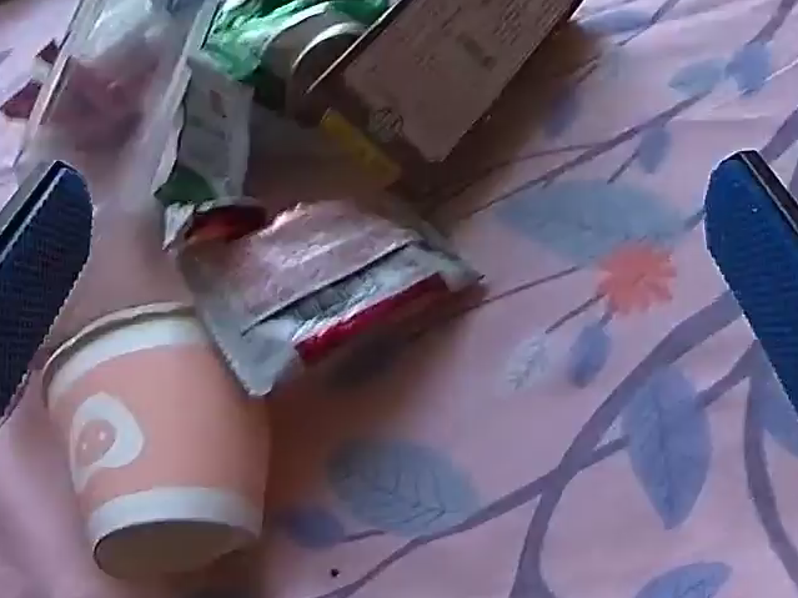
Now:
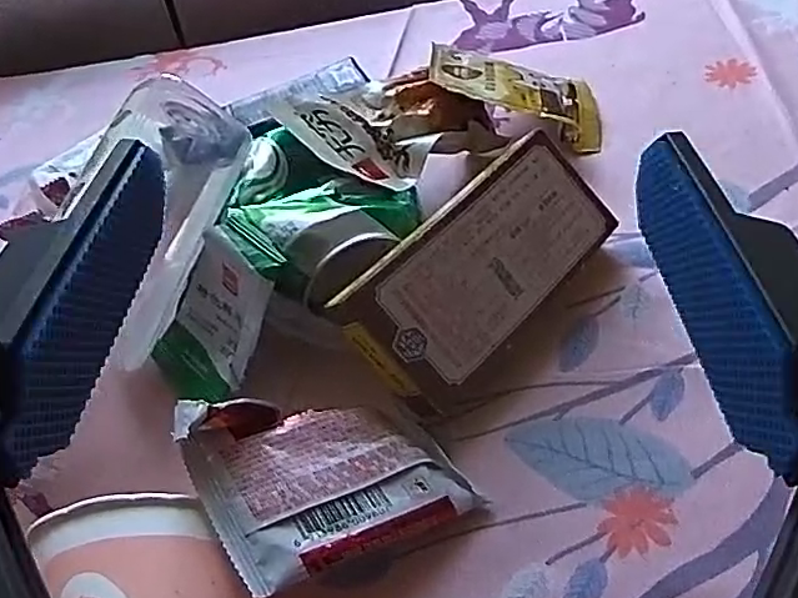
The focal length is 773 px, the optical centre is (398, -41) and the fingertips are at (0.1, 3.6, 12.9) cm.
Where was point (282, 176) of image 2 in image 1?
out of view
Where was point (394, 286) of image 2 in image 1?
[363, 68]
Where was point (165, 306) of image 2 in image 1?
[164, 146]
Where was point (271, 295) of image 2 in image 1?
[253, 106]
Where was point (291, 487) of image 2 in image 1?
[282, 279]
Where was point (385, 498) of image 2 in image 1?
[376, 281]
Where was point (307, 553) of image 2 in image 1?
[303, 343]
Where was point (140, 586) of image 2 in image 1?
[142, 398]
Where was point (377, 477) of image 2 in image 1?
[367, 260]
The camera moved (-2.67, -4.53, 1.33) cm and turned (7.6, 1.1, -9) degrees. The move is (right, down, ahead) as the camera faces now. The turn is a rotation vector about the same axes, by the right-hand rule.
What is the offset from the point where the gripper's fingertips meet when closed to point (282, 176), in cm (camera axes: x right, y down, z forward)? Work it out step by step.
Same point in image 1: out of view, so can't triangulate
Depth ≈ 35.3 cm
Right of the camera ≈ -5.5 cm
Down from the camera ≈ 10.3 cm
From the fingertips = (right, down, depth) - fingertips = (-5.5, 10.3, 35.3) - (0.1, 3.6, 12.9) = (-5.6, 6.7, 22.4) cm
Between the fingers? no
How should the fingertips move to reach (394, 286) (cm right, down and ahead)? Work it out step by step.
Same point in image 1: (363, 68)
Lens distortion: too large to triangulate
Depth ≈ 26.8 cm
Right of the camera ≈ -0.2 cm
Down from the camera ≈ 12.1 cm
From the fingertips = (right, down, depth) - fingertips = (-0.2, 12.1, 26.8) - (0.1, 3.6, 12.9) = (-0.3, 8.5, 13.9) cm
Between the fingers? no
